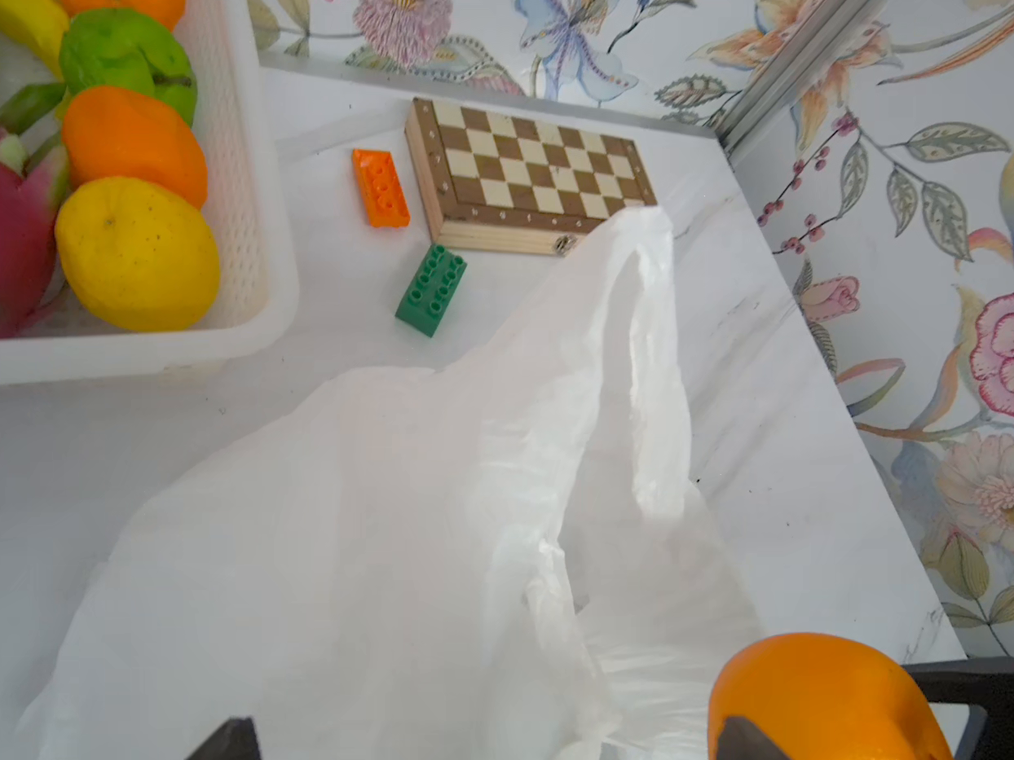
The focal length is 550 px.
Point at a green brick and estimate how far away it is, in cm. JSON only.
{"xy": [428, 296], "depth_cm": 40.8}
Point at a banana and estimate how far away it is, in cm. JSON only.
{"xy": [26, 14], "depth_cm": 33.8}
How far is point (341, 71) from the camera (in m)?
0.507
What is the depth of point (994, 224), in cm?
53.2
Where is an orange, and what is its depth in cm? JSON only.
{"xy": [825, 692], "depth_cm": 16.0}
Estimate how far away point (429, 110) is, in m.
0.463
